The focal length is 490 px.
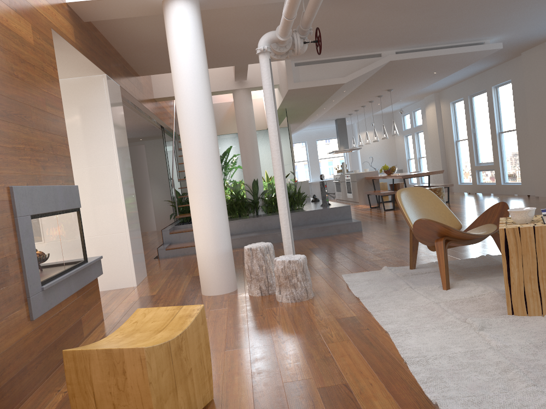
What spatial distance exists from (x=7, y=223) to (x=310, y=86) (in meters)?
5.54

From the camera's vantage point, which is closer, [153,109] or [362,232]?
[362,232]

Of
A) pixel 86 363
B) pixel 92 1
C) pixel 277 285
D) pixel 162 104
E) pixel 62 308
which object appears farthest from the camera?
pixel 162 104

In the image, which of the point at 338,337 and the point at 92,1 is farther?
the point at 92,1

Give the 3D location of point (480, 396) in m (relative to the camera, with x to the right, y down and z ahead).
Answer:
(0.81, 0.75, 1.90)

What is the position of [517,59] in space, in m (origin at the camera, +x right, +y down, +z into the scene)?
(4.75, -2.82, 9.40)

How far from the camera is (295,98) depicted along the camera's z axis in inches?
323

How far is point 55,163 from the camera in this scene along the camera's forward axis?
3.31 metres

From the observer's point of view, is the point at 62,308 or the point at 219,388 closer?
the point at 219,388

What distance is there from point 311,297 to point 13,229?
213cm

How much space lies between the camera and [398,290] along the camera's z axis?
366cm

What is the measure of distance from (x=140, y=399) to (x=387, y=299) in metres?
2.15

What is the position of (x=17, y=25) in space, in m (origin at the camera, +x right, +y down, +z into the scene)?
(-1.57, -1.10, 2.99)

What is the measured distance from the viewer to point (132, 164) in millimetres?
12720

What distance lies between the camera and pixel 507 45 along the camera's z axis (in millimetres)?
8216

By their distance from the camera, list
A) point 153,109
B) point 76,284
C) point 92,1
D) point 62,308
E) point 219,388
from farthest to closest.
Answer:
1. point 153,109
2. point 92,1
3. point 76,284
4. point 62,308
5. point 219,388

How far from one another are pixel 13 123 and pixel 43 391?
148cm

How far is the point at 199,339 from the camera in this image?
213 centimetres

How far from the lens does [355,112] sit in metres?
13.6

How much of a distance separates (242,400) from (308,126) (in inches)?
556

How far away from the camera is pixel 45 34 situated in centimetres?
345

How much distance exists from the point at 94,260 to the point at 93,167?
66.0 inches

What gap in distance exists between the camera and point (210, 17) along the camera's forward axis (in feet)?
16.5
